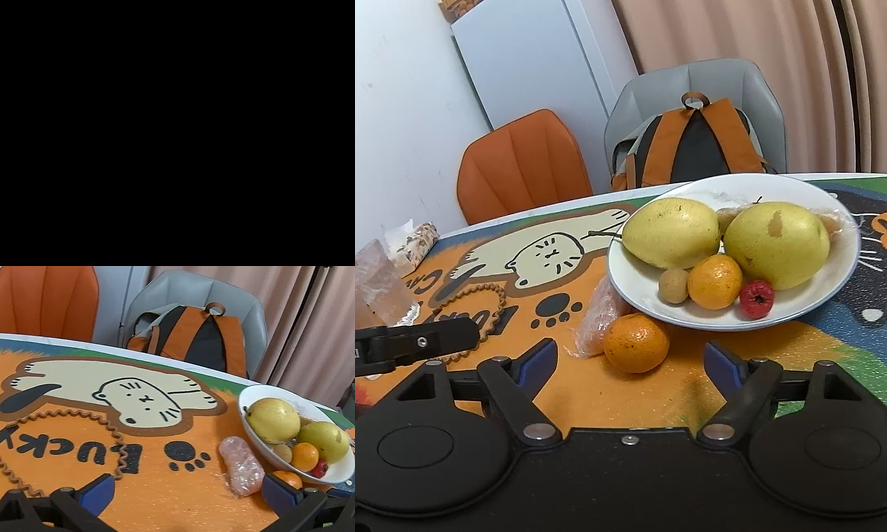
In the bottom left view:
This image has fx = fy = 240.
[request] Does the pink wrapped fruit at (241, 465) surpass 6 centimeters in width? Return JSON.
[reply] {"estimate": false}
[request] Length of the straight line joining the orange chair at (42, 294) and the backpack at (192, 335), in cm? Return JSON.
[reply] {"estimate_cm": 62.5}
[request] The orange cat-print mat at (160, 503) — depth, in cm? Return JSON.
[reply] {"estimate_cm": 20.6}
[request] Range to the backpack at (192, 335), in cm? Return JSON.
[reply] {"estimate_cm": 65.3}
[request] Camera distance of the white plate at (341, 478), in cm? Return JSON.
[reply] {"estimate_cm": 25.6}
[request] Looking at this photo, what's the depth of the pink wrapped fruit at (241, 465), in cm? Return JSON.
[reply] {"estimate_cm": 24.8}
